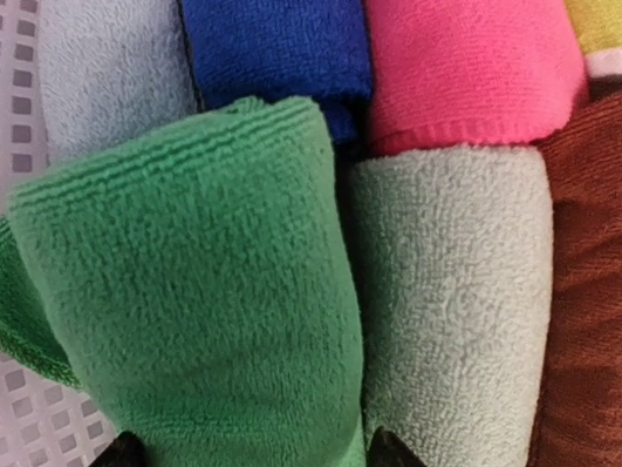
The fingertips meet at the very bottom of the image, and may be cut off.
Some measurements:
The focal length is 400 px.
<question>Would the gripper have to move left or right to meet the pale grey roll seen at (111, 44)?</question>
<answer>Left for the pale grey roll seen at (111, 44).</answer>
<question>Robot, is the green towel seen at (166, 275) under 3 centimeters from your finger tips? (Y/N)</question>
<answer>N</answer>
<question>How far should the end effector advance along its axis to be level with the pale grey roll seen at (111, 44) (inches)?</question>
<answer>2.0 inches from the fingertips.</answer>
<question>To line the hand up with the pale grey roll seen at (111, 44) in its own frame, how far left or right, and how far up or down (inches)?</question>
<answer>It's 1.6 inches left and 3.8 inches up.</answer>
